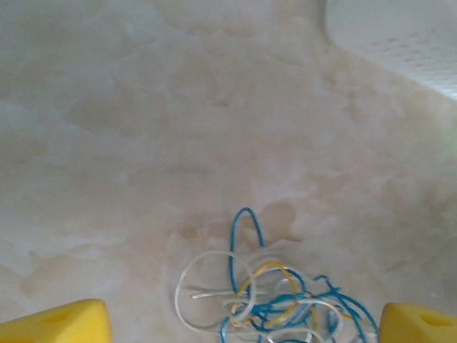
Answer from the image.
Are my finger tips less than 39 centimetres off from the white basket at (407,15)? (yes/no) yes
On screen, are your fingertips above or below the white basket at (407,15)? below
